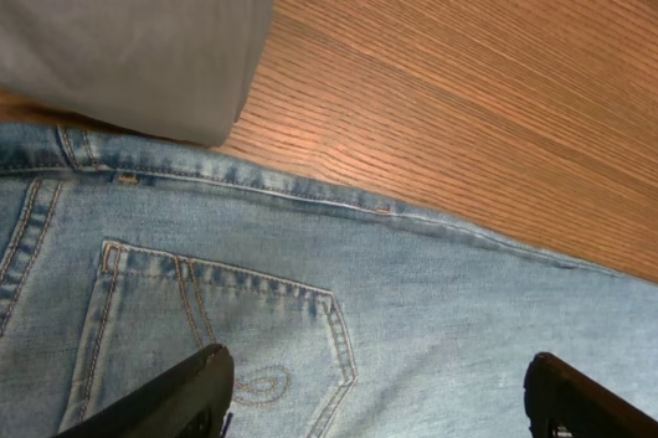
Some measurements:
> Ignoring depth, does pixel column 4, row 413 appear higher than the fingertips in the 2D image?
no
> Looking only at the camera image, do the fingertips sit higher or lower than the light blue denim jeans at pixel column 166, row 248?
lower
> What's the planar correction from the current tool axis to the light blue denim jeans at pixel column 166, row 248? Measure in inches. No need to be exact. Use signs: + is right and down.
-4, 1
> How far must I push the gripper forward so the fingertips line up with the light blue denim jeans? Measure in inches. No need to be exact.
4
